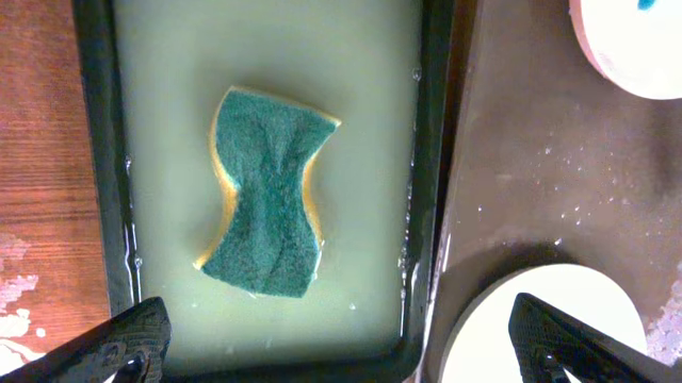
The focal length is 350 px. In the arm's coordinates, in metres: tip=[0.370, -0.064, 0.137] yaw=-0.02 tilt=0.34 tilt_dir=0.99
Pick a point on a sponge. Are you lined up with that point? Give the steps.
Sponge: pixel (261, 202)
Spot straight below the gripper: (303, 214)
Offset right in the image ≈ -0.024 m
Offset up in the image ≈ 0.009 m
Image right, in the arm's axes = (cos(yaw), sin(yaw)) = (cos(-0.02), sin(-0.02)) = (1.000, -0.020)
Image up, in the arm's axes = (-sin(yaw), cos(yaw)) = (0.020, 1.000)
Move = offset right × image right + offset up × image up = -0.024 × (1.000, -0.020) + 0.009 × (0.020, 1.000) = (-0.024, 0.009) m
New position = tip + move = (0.370, -0.064) + (-0.024, 0.009) = (0.346, -0.055) m
Distance to move = √((-0.024)² + 0.009²) = 0.026 m
Lined up (within 0.02 m)? 0.026 ≥ 0.02, so no
